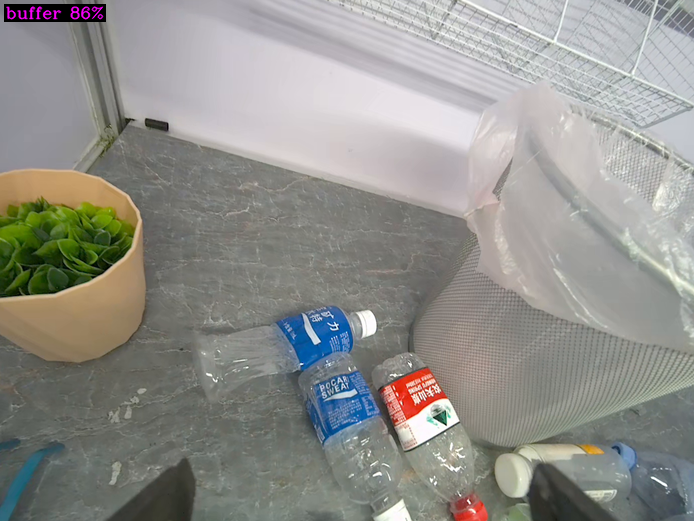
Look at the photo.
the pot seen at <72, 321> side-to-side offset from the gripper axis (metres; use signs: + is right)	-0.219
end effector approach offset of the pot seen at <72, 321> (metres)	0.173
